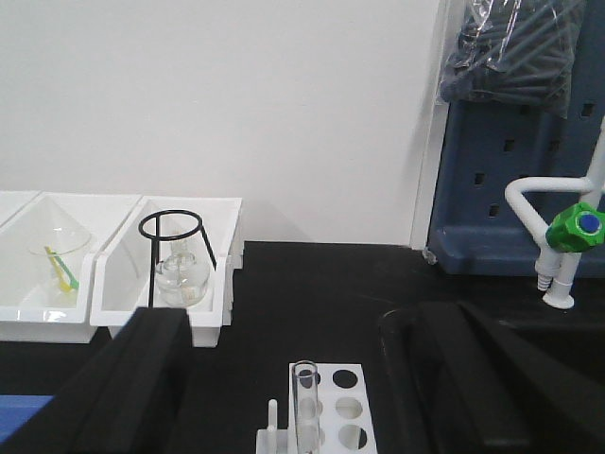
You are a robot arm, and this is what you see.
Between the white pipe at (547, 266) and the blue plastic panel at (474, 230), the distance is 28.7 cm.
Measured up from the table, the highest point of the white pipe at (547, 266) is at 17.7 cm.
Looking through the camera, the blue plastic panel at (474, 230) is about 76.5 cm away.
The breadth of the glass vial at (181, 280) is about 6.7 cm.
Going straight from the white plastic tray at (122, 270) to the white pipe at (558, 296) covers 60.6 cm.
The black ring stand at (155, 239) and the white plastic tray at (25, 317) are 16.9 cm apart.
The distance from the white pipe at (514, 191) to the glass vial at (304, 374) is 34.3 cm.
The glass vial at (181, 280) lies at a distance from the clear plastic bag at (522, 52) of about 52.9 cm.
